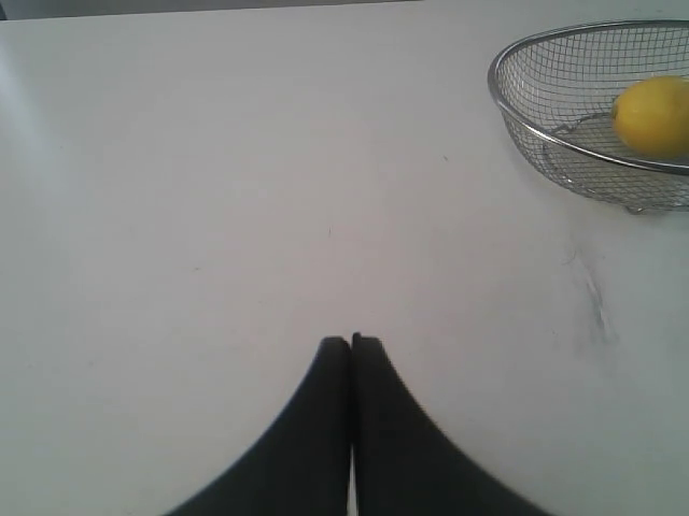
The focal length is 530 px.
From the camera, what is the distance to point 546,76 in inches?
17.59

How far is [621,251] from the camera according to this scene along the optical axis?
327mm

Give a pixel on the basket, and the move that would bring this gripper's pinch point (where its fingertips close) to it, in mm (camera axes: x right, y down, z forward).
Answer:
(549, 97), offset (170, -145, 323)

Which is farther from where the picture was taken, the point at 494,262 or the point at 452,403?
the point at 494,262

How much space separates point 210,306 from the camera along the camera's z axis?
0.971ft

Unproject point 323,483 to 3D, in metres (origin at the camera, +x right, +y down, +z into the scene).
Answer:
(-0.002, 0.031, 0.066)

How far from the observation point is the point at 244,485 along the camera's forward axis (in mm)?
66

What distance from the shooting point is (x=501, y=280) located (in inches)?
12.25

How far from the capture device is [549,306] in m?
0.295

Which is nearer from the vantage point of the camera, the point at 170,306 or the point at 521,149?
the point at 170,306

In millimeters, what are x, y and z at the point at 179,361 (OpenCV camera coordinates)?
(-83, 64, 269)

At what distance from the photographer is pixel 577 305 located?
0.969 feet

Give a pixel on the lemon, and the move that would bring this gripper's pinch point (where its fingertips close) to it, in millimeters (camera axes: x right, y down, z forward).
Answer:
[651, 117], offset (206, -110, 240)

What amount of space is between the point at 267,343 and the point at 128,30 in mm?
498

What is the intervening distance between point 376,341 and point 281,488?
8.48 inches

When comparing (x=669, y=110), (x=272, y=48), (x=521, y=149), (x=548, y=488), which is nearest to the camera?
(x=548, y=488)

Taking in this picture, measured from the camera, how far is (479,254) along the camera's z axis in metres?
0.328

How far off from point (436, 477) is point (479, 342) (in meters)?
0.220

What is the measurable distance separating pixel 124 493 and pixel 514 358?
0.188m
